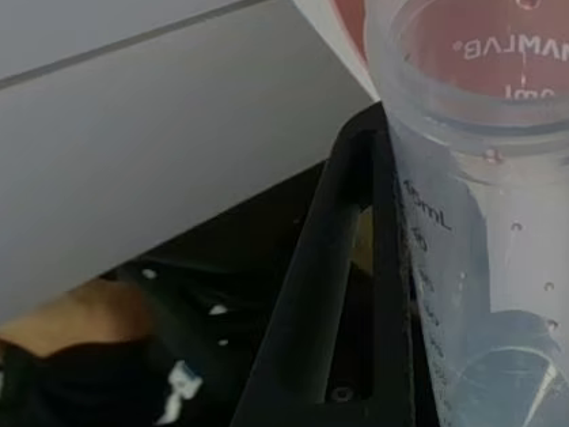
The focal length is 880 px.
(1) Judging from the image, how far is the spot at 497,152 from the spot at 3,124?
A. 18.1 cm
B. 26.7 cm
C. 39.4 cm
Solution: C. 39.4 cm
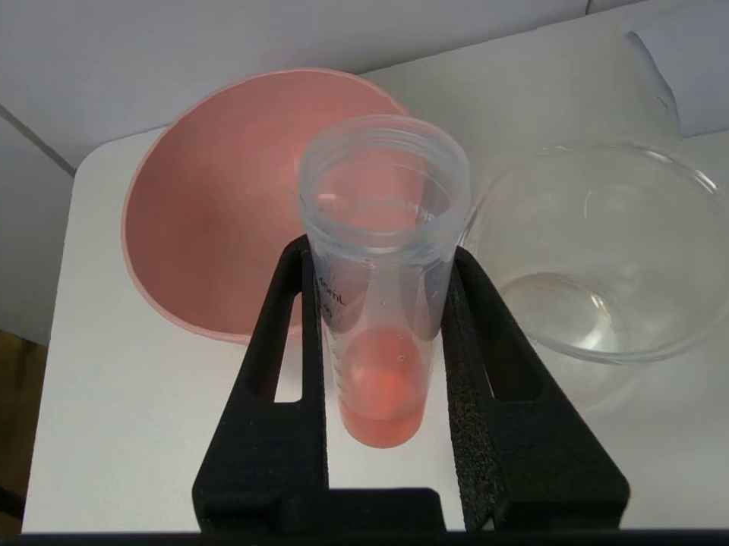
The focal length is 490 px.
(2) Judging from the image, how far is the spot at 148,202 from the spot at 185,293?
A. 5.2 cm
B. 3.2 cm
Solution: A. 5.2 cm
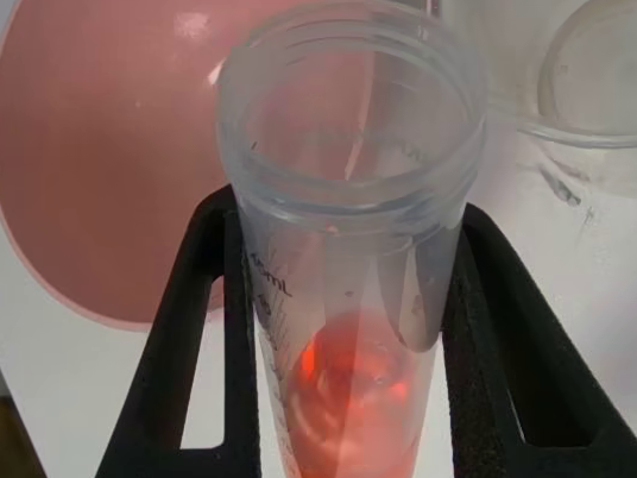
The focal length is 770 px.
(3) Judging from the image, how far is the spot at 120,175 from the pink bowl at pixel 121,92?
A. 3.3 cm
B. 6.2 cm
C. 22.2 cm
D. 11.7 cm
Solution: A. 3.3 cm
